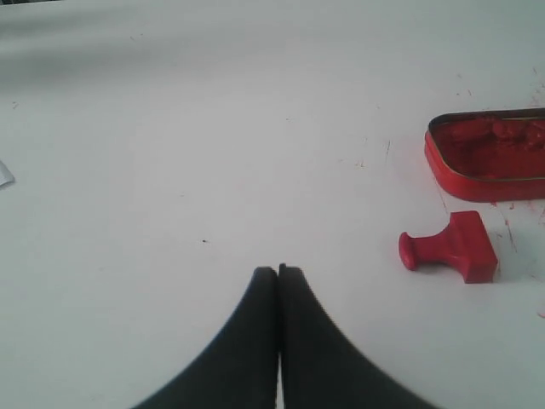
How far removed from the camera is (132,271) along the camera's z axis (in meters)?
0.274

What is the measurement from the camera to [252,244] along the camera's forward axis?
0.939ft

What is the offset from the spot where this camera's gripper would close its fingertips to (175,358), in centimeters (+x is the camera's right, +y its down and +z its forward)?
(-5.4, 6.3, 11.1)

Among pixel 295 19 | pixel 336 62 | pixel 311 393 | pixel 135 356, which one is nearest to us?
pixel 311 393

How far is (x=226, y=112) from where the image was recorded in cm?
40.7

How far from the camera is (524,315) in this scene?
24.3 cm

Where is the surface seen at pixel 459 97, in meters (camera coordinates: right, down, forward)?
(0.181, -0.085, 0.408)

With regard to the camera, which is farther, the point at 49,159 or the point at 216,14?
the point at 216,14

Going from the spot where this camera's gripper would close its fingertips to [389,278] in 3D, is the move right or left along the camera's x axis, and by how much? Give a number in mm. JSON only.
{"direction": "right", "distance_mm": 72}

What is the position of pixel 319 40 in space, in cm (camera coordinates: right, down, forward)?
(5.8, -17.5, 50.9)

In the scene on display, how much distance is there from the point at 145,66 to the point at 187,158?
0.592ft

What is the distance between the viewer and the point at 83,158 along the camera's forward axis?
0.363 metres

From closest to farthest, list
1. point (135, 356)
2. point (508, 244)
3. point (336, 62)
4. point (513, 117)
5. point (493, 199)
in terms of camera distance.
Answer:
point (135, 356), point (508, 244), point (493, 199), point (513, 117), point (336, 62)

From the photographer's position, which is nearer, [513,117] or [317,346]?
[317,346]

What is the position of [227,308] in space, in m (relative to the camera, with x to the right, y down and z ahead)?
(-0.026, 0.074, 0.251)

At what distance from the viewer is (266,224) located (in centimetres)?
29.9

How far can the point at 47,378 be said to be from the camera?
0.741ft

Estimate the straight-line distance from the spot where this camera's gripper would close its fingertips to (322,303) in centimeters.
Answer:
14.0

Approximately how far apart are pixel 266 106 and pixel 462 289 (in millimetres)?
242

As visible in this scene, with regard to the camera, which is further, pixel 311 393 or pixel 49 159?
pixel 49 159

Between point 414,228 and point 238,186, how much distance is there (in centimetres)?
13.4

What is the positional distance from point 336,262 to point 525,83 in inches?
11.71

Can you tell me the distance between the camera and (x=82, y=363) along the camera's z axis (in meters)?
0.231

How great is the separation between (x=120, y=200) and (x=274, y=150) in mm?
131

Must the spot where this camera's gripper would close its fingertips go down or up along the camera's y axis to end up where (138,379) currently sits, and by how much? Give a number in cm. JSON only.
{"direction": "down", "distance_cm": 7.1}

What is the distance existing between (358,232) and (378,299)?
5.3 centimetres

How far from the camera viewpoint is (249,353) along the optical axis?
0.075 meters
